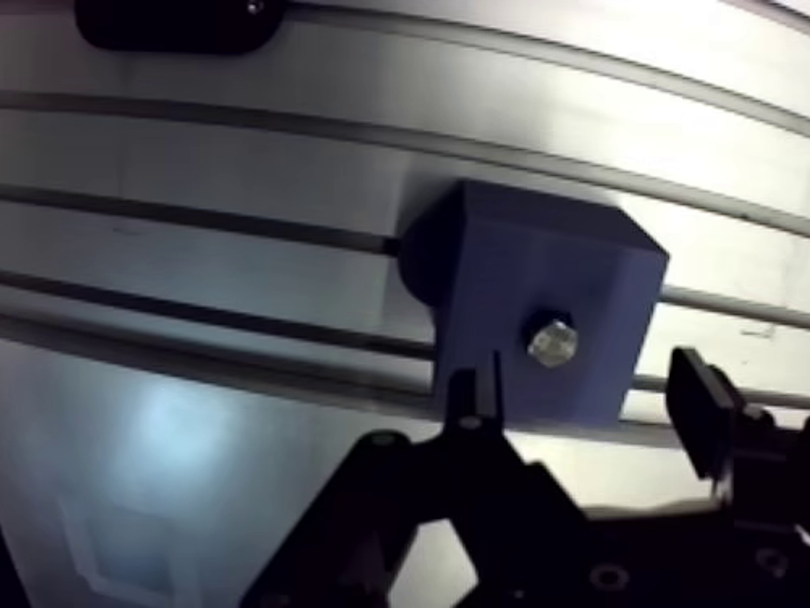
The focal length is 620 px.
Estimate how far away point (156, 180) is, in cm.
25.9
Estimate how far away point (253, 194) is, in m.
0.27
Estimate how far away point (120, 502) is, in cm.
31.8
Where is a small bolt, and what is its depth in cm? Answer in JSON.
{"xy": [552, 346], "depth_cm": 21.5}
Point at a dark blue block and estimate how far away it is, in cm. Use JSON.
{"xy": [521, 257], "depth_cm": 21.1}
